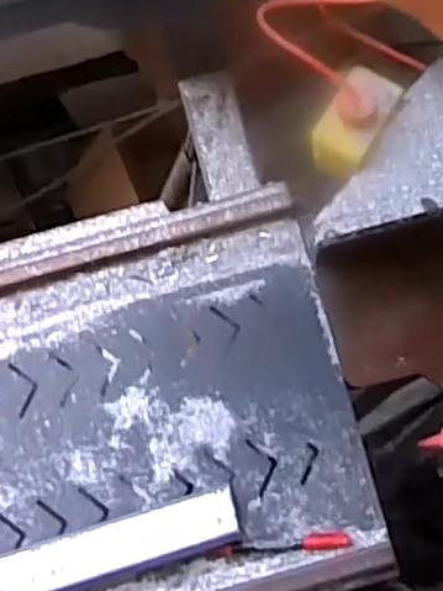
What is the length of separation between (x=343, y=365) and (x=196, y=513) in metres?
0.20

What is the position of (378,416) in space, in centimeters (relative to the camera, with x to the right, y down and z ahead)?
(28.6, 21.9, 137.9)

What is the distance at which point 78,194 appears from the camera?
57.93 inches

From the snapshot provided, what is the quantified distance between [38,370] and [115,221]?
0.572 ft

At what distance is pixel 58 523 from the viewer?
31.02 inches

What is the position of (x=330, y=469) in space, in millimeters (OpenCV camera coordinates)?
(109, 172, 760)

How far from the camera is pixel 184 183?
1040 mm

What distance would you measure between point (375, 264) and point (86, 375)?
0.32 m

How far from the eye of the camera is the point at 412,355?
2.504ft

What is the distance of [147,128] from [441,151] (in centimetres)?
64.8

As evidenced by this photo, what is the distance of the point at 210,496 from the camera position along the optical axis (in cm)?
76.6

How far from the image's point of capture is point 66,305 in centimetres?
81.8

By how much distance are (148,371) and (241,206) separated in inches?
7.68

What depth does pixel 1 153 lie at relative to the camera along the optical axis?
1517mm

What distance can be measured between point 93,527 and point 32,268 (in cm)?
26.9

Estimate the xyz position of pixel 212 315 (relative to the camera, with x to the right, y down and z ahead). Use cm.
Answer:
(-0.8, 2.0, 80.0)

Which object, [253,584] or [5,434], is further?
[5,434]

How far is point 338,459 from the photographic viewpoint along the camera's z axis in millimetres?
760

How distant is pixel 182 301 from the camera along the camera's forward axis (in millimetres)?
803

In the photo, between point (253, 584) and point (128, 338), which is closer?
point (253, 584)
